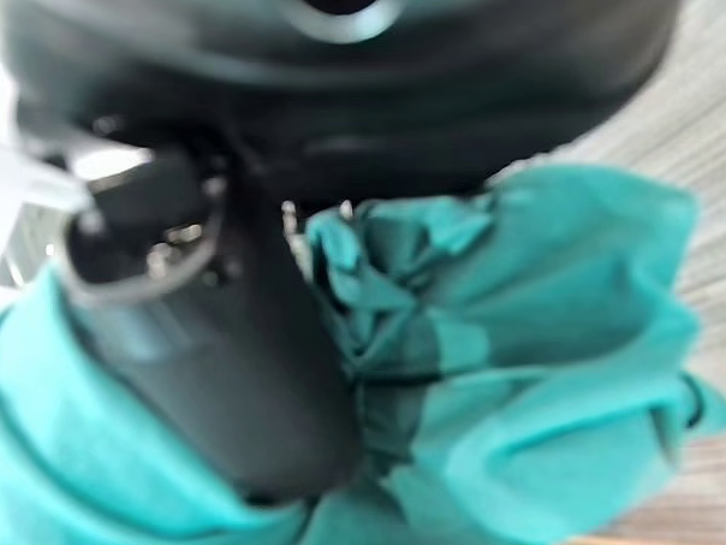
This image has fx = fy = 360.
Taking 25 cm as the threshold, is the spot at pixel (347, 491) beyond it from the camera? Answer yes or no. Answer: no
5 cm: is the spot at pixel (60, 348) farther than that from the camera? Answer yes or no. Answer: yes
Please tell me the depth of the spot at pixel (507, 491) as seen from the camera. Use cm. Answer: 10.3 cm
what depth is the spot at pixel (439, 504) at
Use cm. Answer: 10.2 cm
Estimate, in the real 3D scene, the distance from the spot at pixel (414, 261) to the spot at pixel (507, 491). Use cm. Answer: 7.3 cm
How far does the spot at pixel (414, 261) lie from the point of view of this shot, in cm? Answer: 11.2 cm
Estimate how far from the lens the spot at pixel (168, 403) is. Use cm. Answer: 7.0 cm
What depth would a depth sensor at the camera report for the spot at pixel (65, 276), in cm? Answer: 6.1 cm
